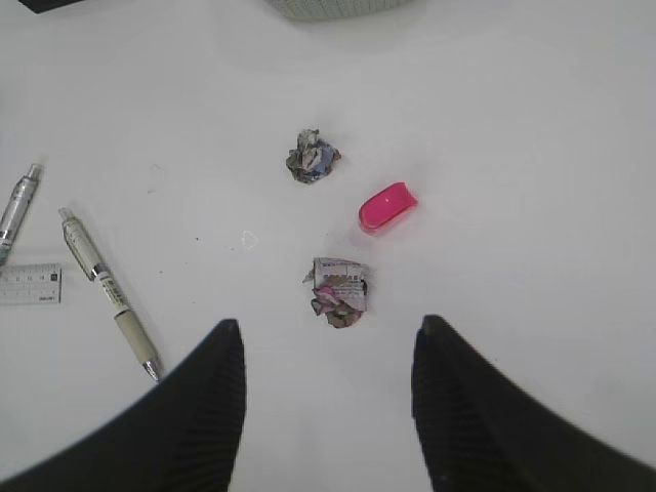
Q: Would a gripper starting at the left edge of the image have more or less risk of hitting the pen at (108,292) than one at the right edge?
A: more
Q: Which one, the pen at (108,292) or the pink sharpener at (386,205), is not the leftmost of the two?
A: the pink sharpener
Q: Cropping in from just one edge, from which edge, bottom or top, would the paper wad at (338,290) survive longer than the pink sharpener at (386,205)?
A: top
Q: After a vertical cut through the gripper's center, which piece, right or left, should I keep to hold on to the pink sharpener at (386,205)?
A: right
Q: After rotating the image 180 degrees, would the pink sharpener at (386,205) be shown lower than the pen at (108,292)?
A: yes
